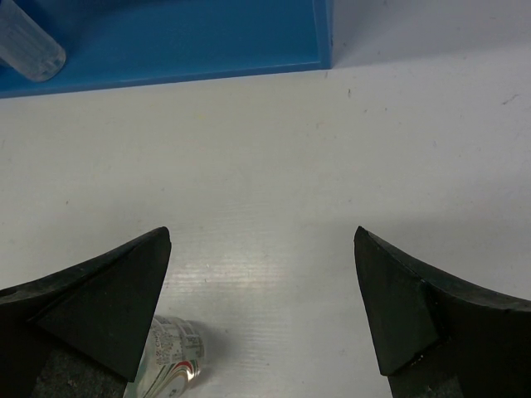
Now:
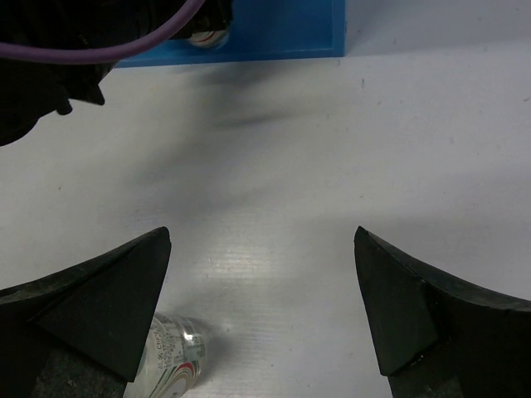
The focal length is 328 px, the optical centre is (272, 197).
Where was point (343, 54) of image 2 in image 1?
[330, 66]
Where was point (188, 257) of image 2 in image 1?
[187, 263]
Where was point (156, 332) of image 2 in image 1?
[155, 331]
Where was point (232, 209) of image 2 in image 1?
[228, 216]
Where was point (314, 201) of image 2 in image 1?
[305, 205]
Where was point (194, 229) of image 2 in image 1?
[192, 236]
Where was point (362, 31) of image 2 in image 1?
[347, 44]
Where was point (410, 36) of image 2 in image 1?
[392, 47]
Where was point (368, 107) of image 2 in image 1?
[355, 115]
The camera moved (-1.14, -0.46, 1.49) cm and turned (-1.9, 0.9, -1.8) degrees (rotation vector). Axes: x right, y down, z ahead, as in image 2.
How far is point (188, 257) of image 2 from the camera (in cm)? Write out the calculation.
In image 1: (187, 263)
Lens distortion: small
Corrected for the turn = (187, 263) rotated by (1.9, -0.9, 1.8) degrees = (180, 249)
Parallax in x = 180 - 188 = -8 px, too small to triangulate
Estimated depth ≈ 30.0 cm
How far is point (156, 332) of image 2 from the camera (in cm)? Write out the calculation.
In image 1: (155, 331)
Lens distortion: small
Corrected for the turn = (155, 331) rotated by (1.9, -0.9, 1.8) degrees = (147, 315)
Parallax in y = 315 - 332 = -17 px
Pixels from centre = 315 - 197 = 118 px
Depth = (focal length · move down - pixels from centre · move ahead) / parallax = (328 · (-0.46) - 118 · 1.49) / (-17) = (-150.88 - 175.82) / (-17) = -326.7 / (-17) = 19.2 cm
